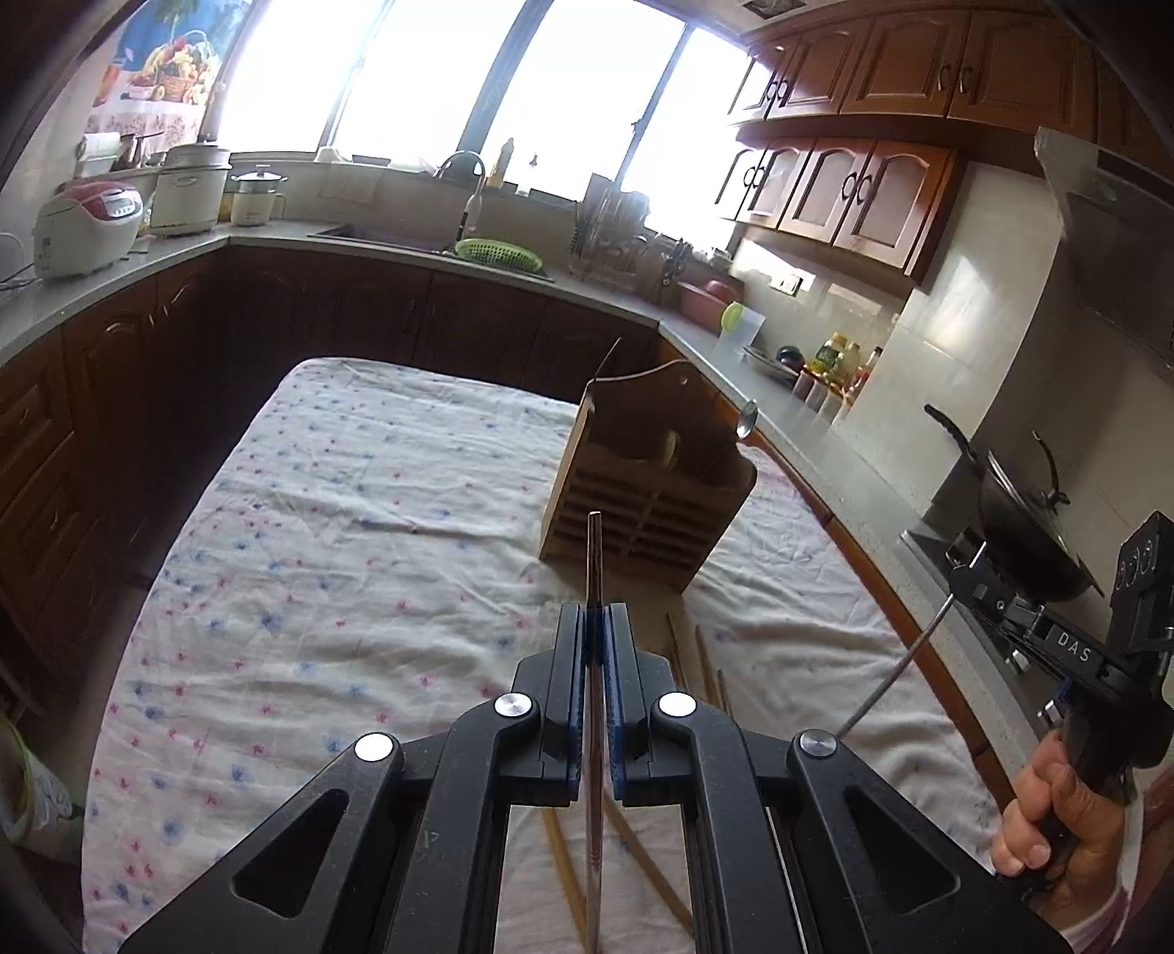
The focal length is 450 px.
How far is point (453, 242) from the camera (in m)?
1.408
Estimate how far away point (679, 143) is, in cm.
153.7
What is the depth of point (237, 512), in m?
0.281
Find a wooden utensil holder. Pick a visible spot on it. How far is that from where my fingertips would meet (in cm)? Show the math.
Where the fingertips would meet: pixel (594, 619), depth: about 13.1 cm
Wooden utensil holder: pixel (662, 472), depth: about 33.8 cm
Ahead = object depth - fingertip depth = 33.8 - 13.1 = 20.7 cm
Right of the fingertips: about 5.1 cm
Down from the fingertips: about -5.7 cm
Straight-line distance = sqrt(ahead^2 + right^2 + down^2) = sqrt(20.7^2 + 5.1^2 + (-5.7)^2) = 22.1 cm
